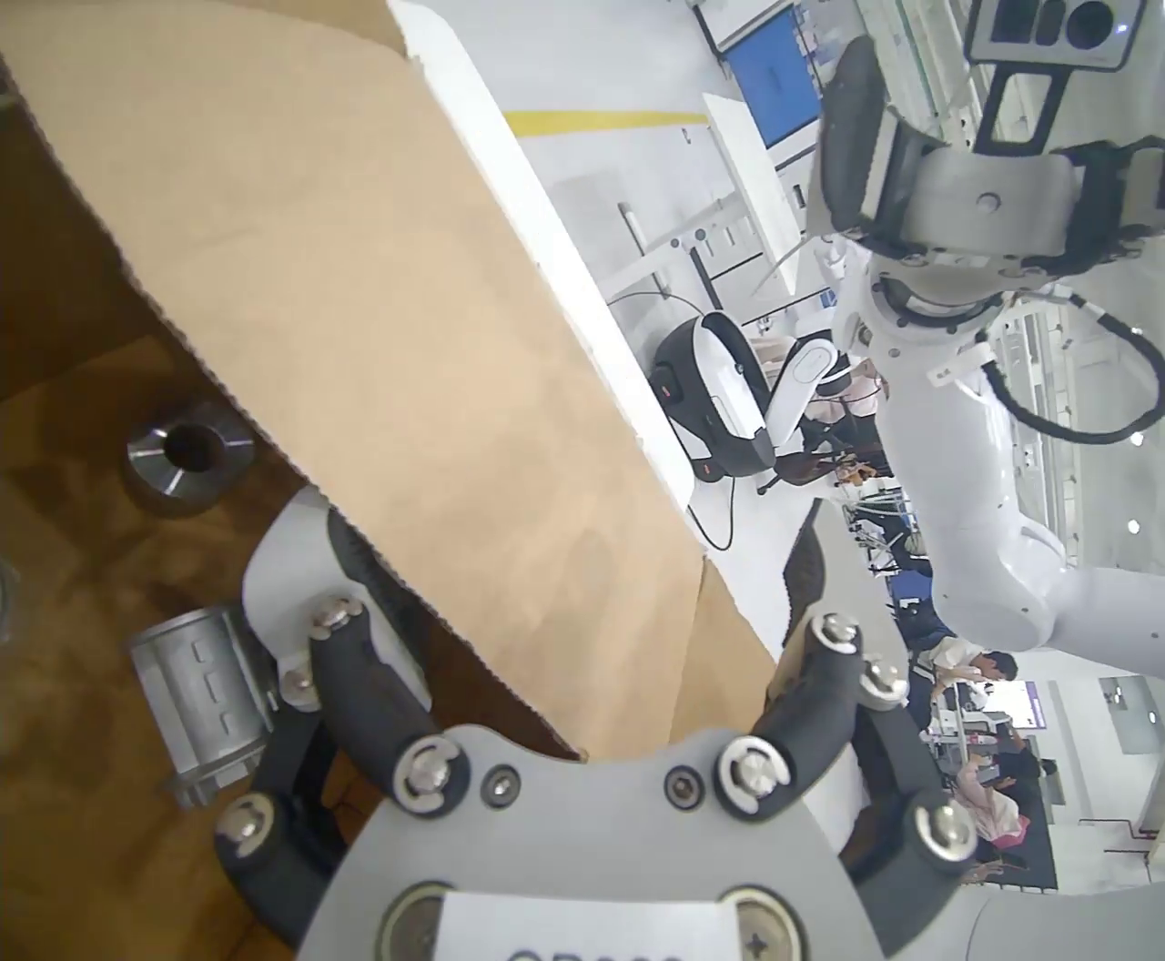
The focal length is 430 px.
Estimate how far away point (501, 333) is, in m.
0.141
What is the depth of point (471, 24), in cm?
153.6
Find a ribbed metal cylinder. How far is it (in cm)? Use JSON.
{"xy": [206, 695], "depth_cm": 14.3}
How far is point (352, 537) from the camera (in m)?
0.094
